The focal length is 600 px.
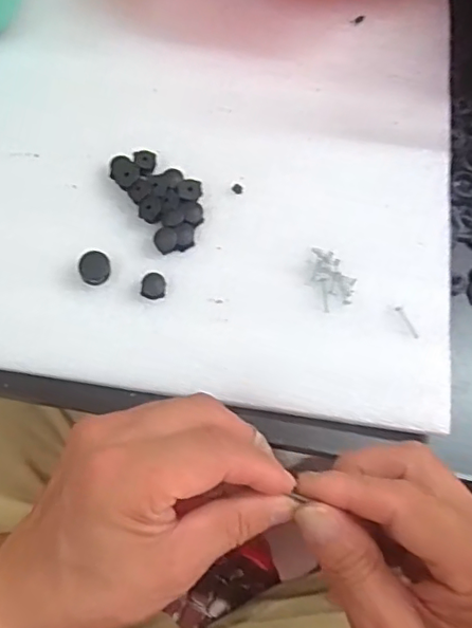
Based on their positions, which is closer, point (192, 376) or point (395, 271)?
point (192, 376)

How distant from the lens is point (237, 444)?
0.23m

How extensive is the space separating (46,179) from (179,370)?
0.449 feet

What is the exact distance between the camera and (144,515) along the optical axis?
0.698 ft

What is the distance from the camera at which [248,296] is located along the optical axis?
0.33 m

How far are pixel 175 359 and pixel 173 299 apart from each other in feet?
0.11

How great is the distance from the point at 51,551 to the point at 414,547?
13.7 centimetres

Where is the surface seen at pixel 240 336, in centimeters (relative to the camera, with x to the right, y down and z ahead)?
(0.0, 1.3, 32.0)

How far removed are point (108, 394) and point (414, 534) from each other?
15.9cm

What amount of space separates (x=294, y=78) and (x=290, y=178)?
69 millimetres

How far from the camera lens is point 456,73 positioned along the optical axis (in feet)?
1.34

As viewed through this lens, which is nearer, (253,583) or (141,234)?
(141,234)

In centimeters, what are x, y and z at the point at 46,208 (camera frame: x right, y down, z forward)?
(-11.0, -6.0, 33.0)

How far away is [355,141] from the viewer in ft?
1.22

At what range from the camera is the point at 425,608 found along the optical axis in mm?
237

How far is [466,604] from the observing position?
226 mm

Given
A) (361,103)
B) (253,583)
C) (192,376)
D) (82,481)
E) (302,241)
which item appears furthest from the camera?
(253,583)

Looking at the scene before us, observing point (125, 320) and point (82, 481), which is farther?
point (125, 320)

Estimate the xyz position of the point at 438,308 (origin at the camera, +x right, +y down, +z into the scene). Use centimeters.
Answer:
(10.4, -0.2, 34.1)

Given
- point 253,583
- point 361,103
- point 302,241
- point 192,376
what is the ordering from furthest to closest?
point 253,583
point 361,103
point 302,241
point 192,376

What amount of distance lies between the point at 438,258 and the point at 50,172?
0.22 m

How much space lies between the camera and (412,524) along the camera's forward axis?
9.21 inches

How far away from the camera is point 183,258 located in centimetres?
33.1
